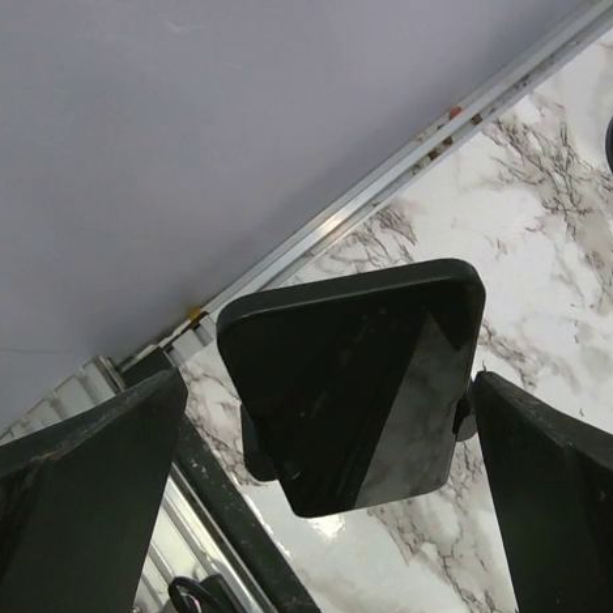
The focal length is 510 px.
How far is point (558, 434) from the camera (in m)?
0.094
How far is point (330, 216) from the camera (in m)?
0.433
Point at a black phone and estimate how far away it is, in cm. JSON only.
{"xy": [350, 366], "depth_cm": 14.1}
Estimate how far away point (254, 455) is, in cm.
17.0
